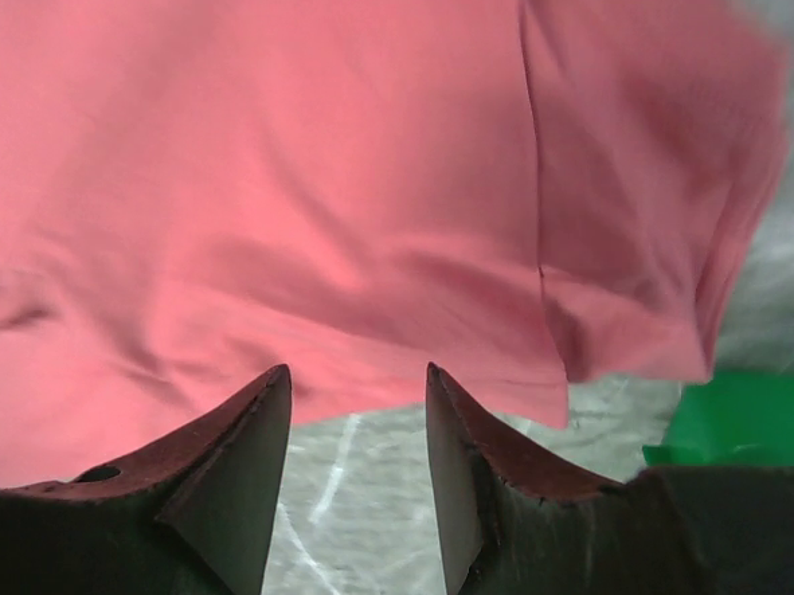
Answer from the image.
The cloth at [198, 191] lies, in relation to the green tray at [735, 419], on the left side of it in the image.
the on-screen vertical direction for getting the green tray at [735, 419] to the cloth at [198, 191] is up
